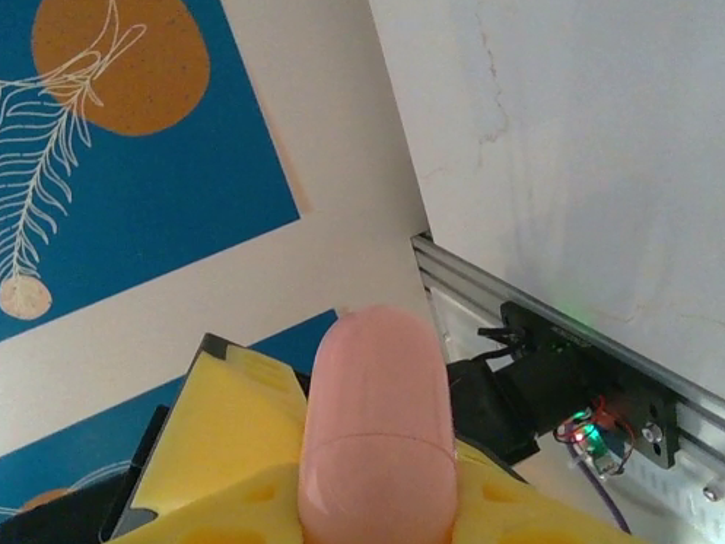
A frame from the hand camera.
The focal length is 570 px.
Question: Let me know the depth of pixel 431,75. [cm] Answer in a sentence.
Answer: Looking through the camera, pixel 431,75 is about 51.1 cm away.

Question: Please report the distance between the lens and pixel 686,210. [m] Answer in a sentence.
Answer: Pixel 686,210 has a depth from the camera of 0.301 m.

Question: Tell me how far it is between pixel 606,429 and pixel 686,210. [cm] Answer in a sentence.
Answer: In the real scene, pixel 606,429 and pixel 686,210 are separated by 21.9 cm, point to point.

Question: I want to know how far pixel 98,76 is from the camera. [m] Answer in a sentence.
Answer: Pixel 98,76 lies at roughly 0.569 m from the camera.

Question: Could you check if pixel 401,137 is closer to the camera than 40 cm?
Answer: Nope.

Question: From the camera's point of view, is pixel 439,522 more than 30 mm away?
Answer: Yep.

